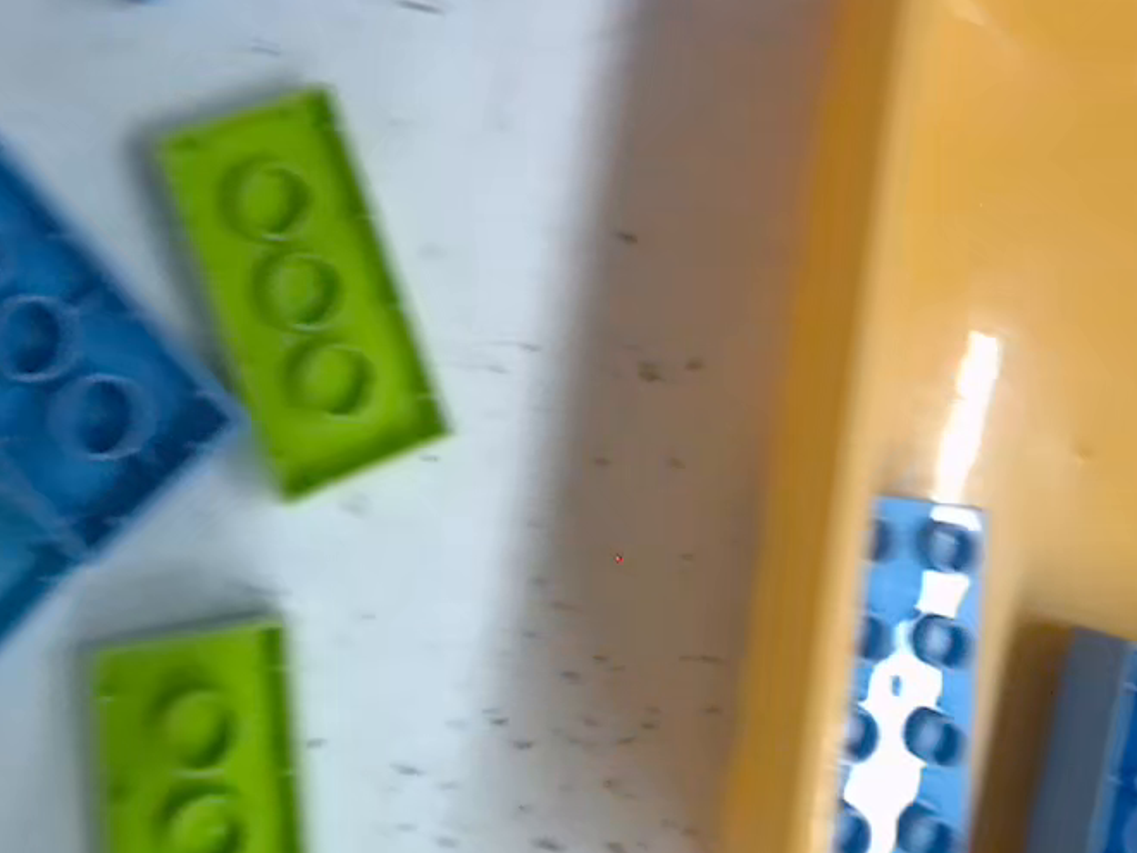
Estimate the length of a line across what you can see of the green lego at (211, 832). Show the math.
Real size ≈ 3.2 cm
Edges: (95, 840), (303, 826)
Size in the image = sqrt((303 - 95)^2 + (840 - 826)^2) = 208 px
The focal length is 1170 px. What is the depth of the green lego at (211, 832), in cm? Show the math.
Distance = focal length * real size / size in the image = 1170 * 3.2 / 208 = 18.0 cm
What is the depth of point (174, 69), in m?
0.215
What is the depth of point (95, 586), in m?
0.202
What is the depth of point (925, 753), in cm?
21.0
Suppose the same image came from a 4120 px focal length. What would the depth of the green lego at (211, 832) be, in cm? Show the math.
Distance = focal length * real size / size in the image = 4120 * 3.2 / 208 = 63.4 cm
